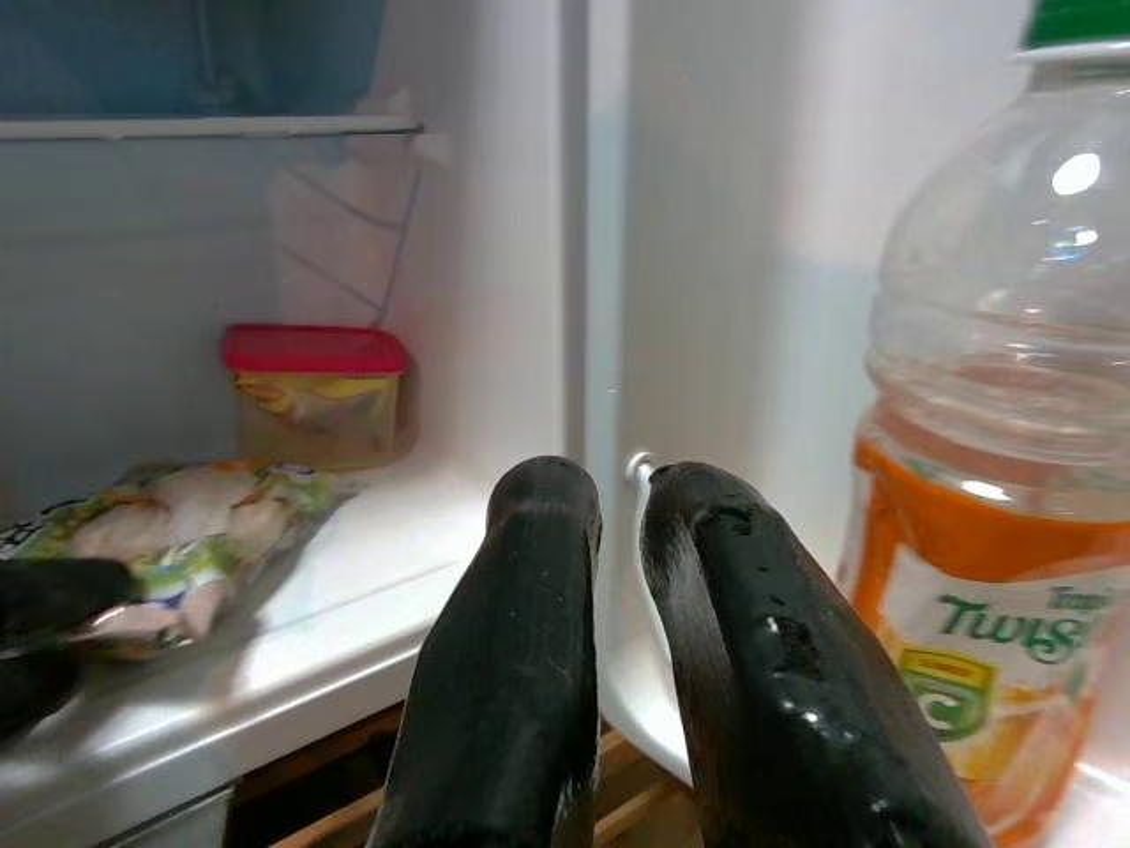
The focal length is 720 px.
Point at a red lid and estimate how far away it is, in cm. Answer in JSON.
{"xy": [295, 348], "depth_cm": 40.9}
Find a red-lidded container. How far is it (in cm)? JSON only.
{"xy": [315, 387], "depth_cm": 40.2}
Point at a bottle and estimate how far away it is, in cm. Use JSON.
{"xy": [986, 564], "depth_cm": 13.4}
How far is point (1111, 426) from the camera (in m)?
0.126
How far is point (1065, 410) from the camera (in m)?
0.129
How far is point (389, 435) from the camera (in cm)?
41.8
